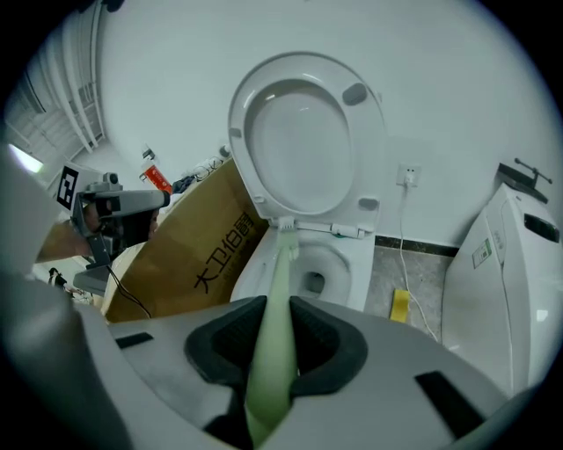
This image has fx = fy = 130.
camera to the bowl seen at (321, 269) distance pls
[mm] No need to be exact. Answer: About 474 millimetres.
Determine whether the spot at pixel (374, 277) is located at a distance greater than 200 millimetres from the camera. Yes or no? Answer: Yes.
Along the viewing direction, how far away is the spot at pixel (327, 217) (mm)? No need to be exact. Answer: About 339 millimetres.
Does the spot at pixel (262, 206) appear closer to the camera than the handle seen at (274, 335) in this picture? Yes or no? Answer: No.
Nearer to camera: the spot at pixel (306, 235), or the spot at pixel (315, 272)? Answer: The spot at pixel (306, 235).
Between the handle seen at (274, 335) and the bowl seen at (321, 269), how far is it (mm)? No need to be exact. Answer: About 428 millimetres.
